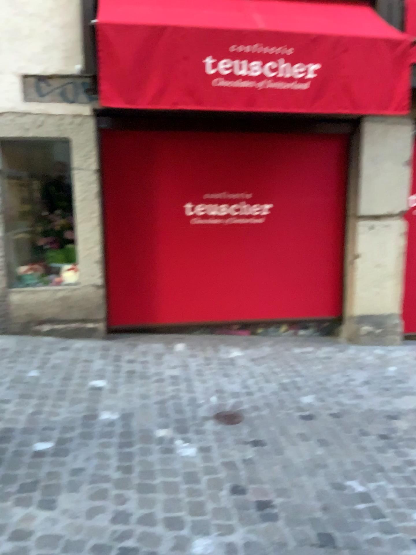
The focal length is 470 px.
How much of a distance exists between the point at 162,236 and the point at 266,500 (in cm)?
272

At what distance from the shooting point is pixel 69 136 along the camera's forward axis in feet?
12.8

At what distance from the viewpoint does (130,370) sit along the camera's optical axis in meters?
3.56

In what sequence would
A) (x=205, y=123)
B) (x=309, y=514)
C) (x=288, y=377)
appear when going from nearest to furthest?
1. (x=309, y=514)
2. (x=288, y=377)
3. (x=205, y=123)

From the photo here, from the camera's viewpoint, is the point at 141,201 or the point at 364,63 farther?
the point at 141,201

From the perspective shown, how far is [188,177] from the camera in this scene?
4355 mm

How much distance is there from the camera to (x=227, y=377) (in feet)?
11.9

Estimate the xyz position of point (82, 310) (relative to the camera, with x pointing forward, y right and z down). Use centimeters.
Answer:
(417, -112, 35)

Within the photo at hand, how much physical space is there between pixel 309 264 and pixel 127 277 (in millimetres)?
1813

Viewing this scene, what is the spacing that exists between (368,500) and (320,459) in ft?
1.21

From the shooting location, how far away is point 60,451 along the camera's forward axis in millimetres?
2408

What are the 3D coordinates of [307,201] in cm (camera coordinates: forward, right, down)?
(460, 99, -69)

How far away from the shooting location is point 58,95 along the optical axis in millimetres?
3840

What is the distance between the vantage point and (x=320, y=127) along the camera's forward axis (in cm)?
445

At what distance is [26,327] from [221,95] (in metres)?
2.53

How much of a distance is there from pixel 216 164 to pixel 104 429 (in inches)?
105

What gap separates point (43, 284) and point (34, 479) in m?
2.24

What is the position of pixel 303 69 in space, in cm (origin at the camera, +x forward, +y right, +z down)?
(342, 71, -148)

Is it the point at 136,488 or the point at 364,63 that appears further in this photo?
the point at 364,63

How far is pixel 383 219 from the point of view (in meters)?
4.50

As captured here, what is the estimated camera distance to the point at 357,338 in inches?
184

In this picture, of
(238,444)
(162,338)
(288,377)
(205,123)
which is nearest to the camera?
(238,444)
